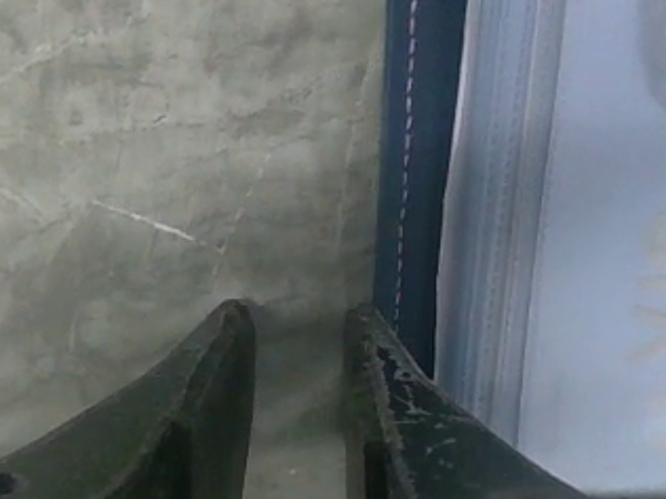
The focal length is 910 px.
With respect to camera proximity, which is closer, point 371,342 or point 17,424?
point 371,342

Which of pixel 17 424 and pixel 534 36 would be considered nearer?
pixel 534 36

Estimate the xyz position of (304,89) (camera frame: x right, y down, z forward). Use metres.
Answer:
(-0.004, -0.025, 0.142)

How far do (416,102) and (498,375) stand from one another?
4.6 centimetres

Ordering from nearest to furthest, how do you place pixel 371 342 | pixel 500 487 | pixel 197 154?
pixel 500 487
pixel 371 342
pixel 197 154

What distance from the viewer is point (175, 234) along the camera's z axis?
5.74 inches

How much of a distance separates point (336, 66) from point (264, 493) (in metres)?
0.078

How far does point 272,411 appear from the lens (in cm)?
16.0

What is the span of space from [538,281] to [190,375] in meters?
0.063

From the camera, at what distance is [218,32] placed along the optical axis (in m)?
0.136

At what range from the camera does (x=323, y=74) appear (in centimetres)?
14.1

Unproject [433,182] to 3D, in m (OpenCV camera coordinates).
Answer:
(0.016, -0.011, 0.146)

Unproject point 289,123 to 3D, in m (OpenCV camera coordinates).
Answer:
(-0.007, -0.020, 0.143)

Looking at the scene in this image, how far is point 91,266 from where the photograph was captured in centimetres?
14.5

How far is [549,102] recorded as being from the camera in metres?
0.136

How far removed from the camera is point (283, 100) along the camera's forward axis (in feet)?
0.465

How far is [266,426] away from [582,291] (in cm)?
5.9

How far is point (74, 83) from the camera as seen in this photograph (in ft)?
0.442

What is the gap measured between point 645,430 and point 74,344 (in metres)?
0.098

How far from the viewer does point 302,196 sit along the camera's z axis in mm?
148

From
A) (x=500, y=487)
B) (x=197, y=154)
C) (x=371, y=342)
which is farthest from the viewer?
(x=197, y=154)

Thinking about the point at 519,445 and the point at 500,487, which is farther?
the point at 519,445
